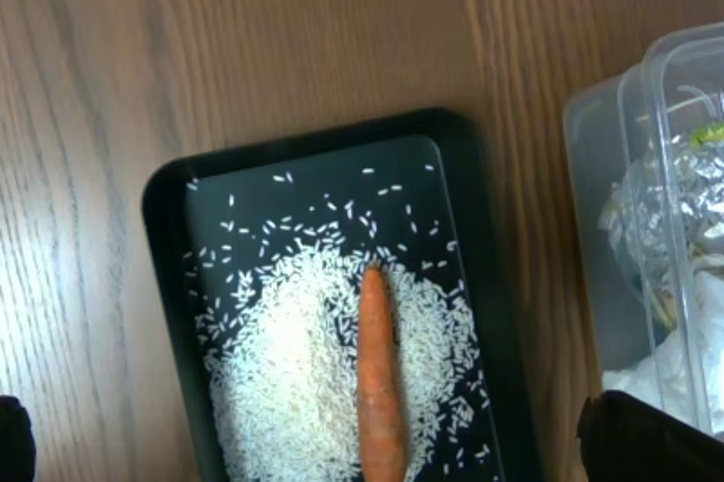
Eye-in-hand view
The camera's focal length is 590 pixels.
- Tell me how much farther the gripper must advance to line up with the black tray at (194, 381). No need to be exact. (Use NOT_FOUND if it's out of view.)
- 200 mm ahead.
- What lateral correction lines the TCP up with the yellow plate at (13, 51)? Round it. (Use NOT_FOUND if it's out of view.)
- NOT_FOUND
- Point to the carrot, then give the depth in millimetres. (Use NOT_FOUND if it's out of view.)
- (379, 372), 348 mm
